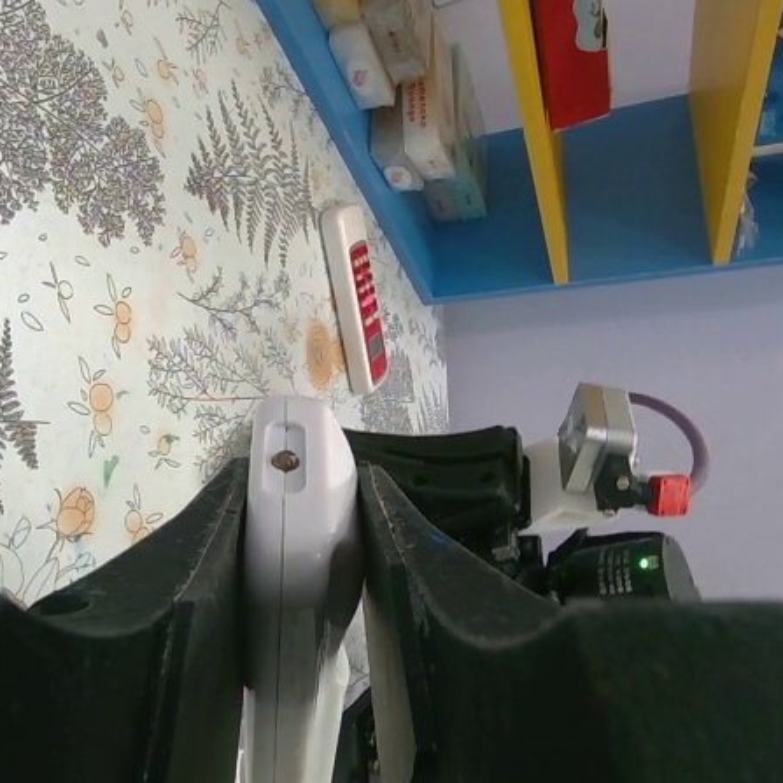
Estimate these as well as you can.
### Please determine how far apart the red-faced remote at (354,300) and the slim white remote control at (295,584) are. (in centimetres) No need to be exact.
roughly 38 cm

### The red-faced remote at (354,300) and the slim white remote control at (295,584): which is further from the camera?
the red-faced remote

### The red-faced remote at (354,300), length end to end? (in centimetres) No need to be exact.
roughly 13 cm

